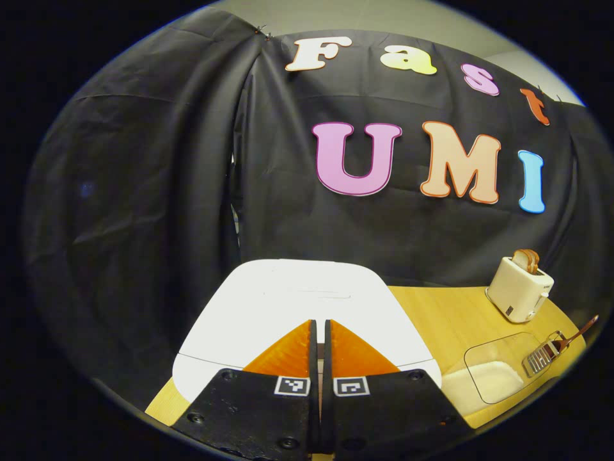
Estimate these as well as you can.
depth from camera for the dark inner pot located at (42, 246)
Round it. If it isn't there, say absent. absent
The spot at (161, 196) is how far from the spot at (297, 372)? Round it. Close to 57 centimeters.
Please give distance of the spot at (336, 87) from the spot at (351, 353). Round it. Straight line: 81 centimeters.
